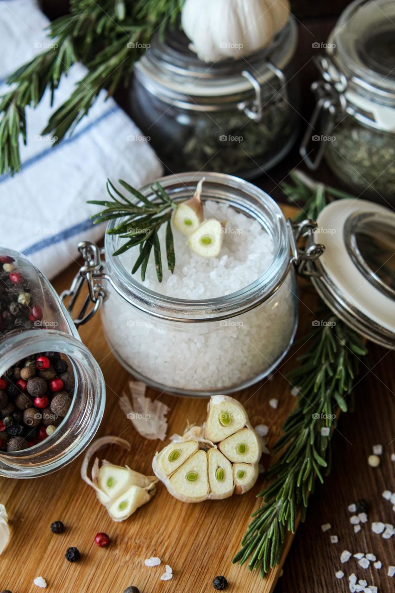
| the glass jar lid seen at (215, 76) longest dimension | 9.2cm |
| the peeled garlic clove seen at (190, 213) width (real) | 1.4cm |
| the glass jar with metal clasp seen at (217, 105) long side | 10.1cm |
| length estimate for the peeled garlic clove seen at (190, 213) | 3.0cm |
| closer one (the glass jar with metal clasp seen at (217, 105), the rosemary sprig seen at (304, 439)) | the rosemary sprig |
